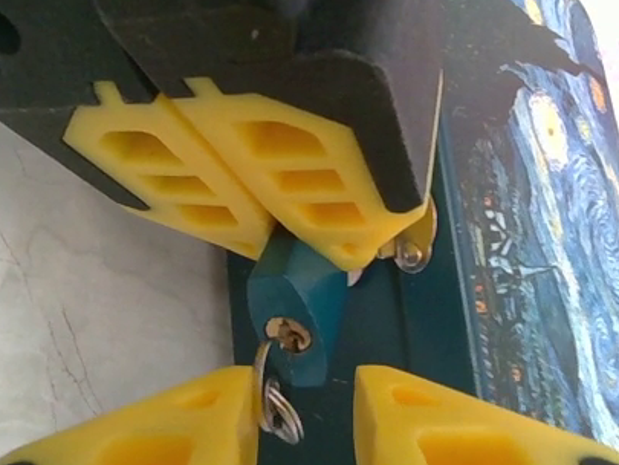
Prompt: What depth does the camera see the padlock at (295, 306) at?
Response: Roughly 0.099 metres from the viewpoint.

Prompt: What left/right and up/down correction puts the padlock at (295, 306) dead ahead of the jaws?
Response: Roughly 0.002 metres to the left and 0.009 metres up.

